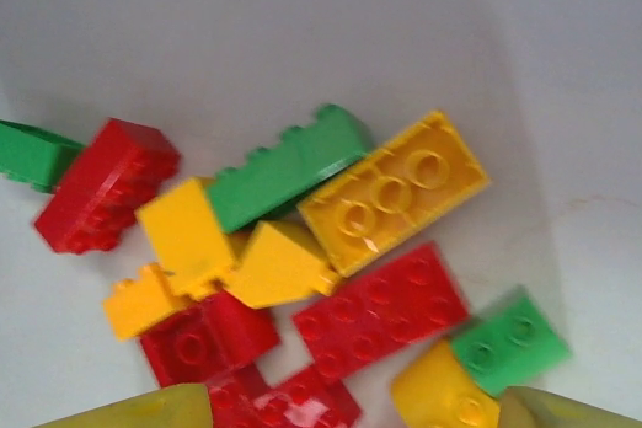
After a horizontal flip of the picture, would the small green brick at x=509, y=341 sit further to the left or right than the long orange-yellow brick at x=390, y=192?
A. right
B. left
B. left
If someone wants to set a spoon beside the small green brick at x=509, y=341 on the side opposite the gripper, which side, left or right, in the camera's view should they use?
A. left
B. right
B. right
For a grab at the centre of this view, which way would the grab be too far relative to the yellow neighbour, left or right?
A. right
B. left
B. left
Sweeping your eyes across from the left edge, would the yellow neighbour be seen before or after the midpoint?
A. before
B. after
B. after
